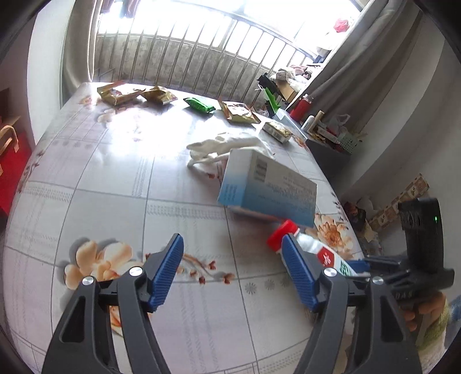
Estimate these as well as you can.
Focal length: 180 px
Q: Is the box @ 258,186's width bigger than 37 mm?
A: Yes.
Q: depth from camera for the green packet @ 192,101
A: Approximately 382 mm.
